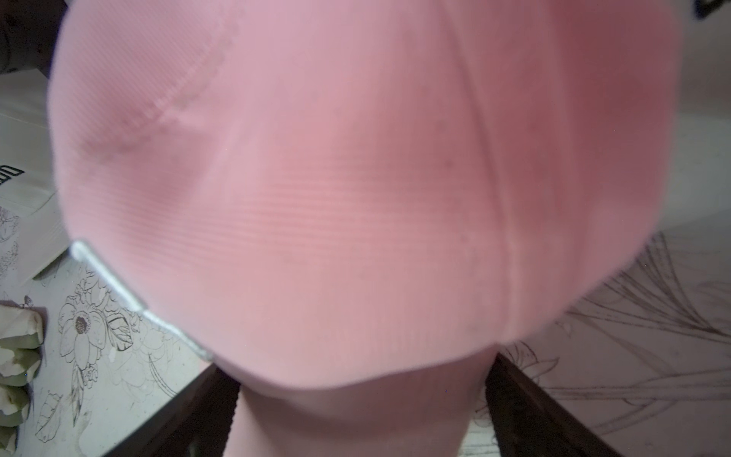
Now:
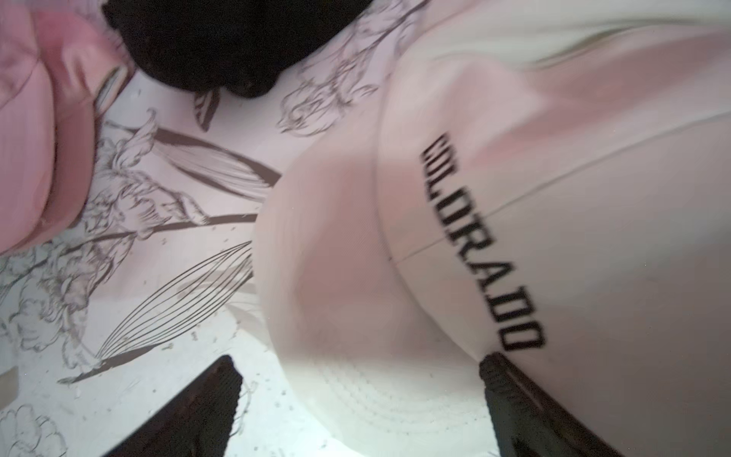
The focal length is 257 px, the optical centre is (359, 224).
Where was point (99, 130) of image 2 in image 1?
out of view
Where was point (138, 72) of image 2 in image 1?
out of view
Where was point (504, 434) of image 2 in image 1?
on the gripper
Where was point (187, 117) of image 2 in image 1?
out of view
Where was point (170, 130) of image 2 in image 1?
out of view
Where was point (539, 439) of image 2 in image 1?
on the gripper
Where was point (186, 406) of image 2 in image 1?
on the gripper
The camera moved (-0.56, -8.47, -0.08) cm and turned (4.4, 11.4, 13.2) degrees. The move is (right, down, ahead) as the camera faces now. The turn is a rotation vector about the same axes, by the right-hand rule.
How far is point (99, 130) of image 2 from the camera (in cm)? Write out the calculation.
Same point in image 1: out of view, so can't triangulate
Depth by eye: about 22.4 cm
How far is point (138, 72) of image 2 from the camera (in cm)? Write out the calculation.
Same point in image 1: out of view, so can't triangulate
Depth by eye: about 22.2 cm
